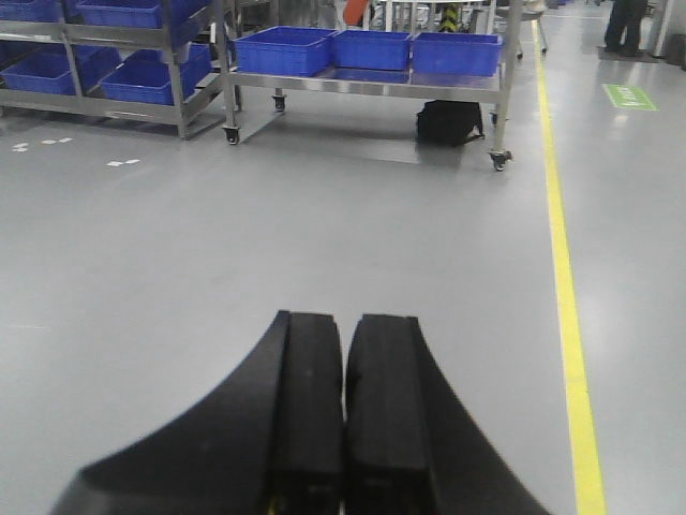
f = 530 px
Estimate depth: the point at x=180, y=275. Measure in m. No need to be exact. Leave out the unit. 1.76
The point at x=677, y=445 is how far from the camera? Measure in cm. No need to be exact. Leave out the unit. 117
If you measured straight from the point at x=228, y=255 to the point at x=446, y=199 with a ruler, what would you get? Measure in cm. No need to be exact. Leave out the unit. 98
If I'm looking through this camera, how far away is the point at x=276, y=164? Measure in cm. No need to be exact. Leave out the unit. 262
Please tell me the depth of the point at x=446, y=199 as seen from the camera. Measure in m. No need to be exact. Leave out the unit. 2.27
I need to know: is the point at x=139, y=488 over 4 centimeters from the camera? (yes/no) yes
